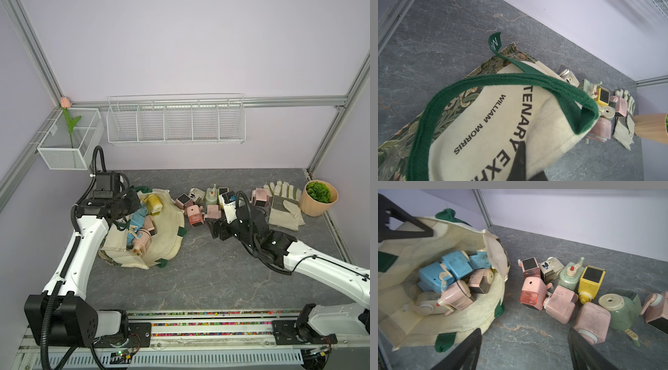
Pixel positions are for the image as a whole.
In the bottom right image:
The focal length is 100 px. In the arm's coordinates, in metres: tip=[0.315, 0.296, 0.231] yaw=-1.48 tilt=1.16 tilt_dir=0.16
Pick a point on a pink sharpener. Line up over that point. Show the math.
Pink sharpener: at (592, 319)
Where the gripper would land: (537, 356)
Gap right in the image: about 0.126 m
Gap up in the image: about 0.053 m
Image right, in the arm's axes = (cos(yaw), sin(yaw)) = (cos(-1.48), sin(-1.48)) = (0.091, -0.996)
Image up, in the arm's axes = (-sin(yaw), cos(yaw)) = (0.996, 0.091)
Move = gap right * image right + gap up * image up = 0.126 * (0.091, -0.996) + 0.053 * (0.996, 0.091) = (0.064, -0.121) m
Target = tip + move = (0.315, 0.296) + (0.064, -0.121) = (0.379, 0.175) m
Length of the move = sqrt(0.064^2 + (-0.121)^2) = 0.137 m
Lined up already (within 0.02 m)? 0.137 >= 0.02, so no
